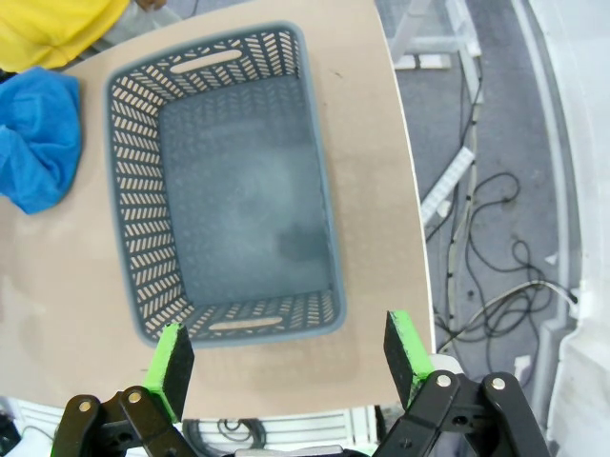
Is the camera closer to the spot at [503, 33] than to the spot at [25, 232]? Write 1 for yes and 0 for no.
0
Can you tell how far the spot at [166, 41] is from the camera?
41.9 centimetres.
How far from the spot at [78, 70] is the spot at [25, 232]?
29.1 centimetres.
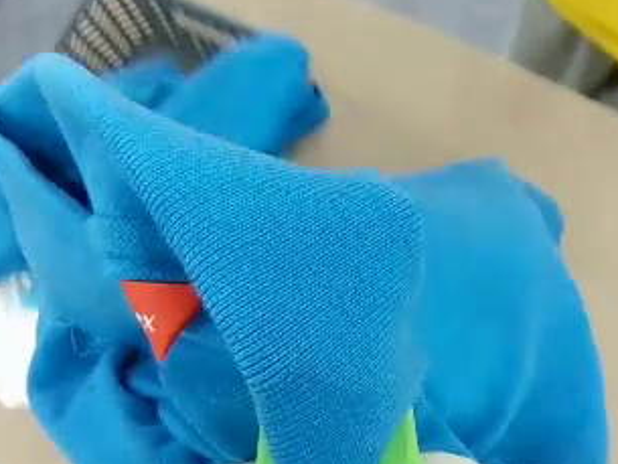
Is the camera closer to the spot at [608, 59] than to the spot at [272, 59]? Write 1 for yes and 0 for no.
0
Can you tell how far the spot at [333, 7] is from the camera?
72.9 centimetres.
How far from the spot at [608, 59] is the spot at [3, 456]?
83.8 centimetres.
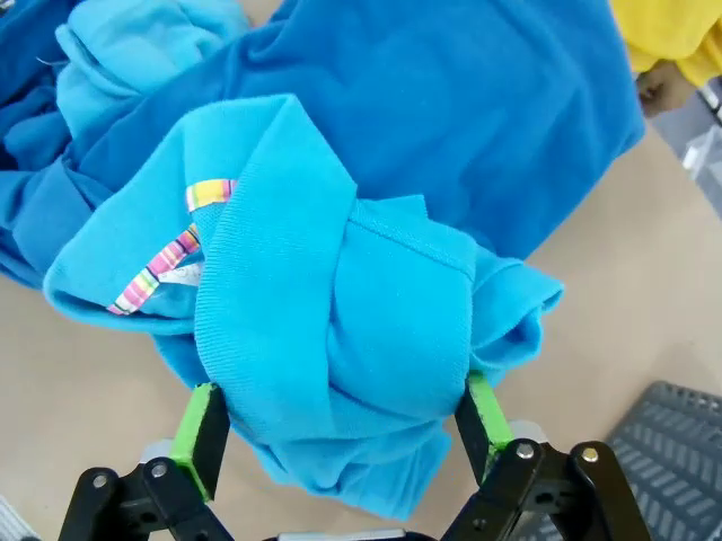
Is the camera closer to the spot at [595, 178] than to the spot at [345, 399]? Write 1 for yes and 0 for no.
0
Can you tell how far the spot at [73, 198] is from the camera?
14.5 centimetres.
How far from the spot at [345, 399] is the spot at [73, 198]?
14.2 centimetres.
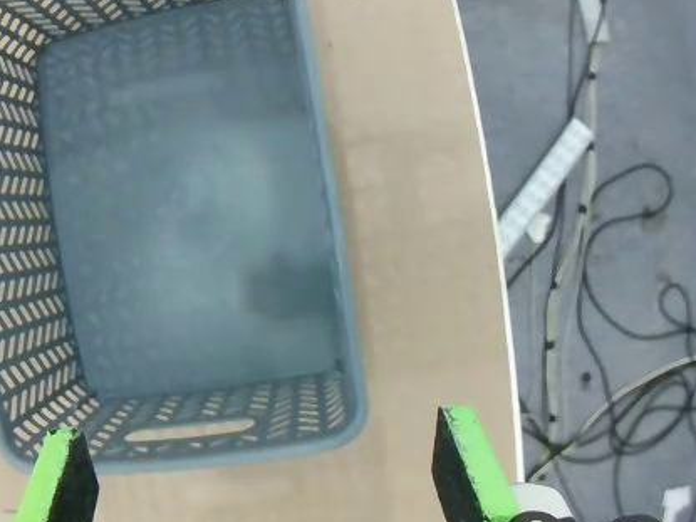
Is the camera closer to the spot at [525, 91] than to the spot at [15, 432]? Write 1 for yes and 0 for no.
0
Can you tell how far the spot at [683, 368] is from the camera?
134.8 centimetres.
How far from the spot at [606, 188] is the spot at [525, 91]?
28.6 centimetres.
